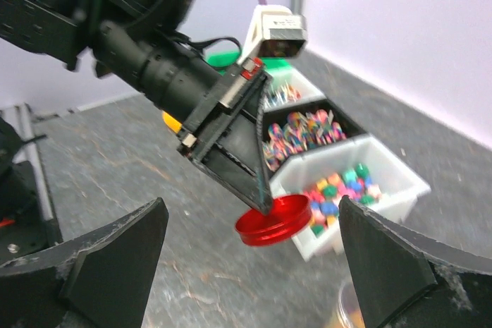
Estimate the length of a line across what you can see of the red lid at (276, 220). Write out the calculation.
True size ~ 5.6 cm
Edge pixels: (240, 236), (309, 206)
Size in pixels = sqrt((309 - 240)**2 + (236 - 206)**2) = 75 px
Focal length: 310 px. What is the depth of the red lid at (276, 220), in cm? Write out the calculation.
Distance from the camera = focal length * true size / size in pixels = 310 * 5.6 / 75 = 23.1 cm
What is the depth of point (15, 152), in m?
0.38
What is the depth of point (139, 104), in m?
0.66
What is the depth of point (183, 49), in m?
0.25
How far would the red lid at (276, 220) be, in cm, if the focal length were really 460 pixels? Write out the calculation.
Distance from the camera = focal length * true size / size in pixels = 460 * 5.6 / 75 = 34.3 cm
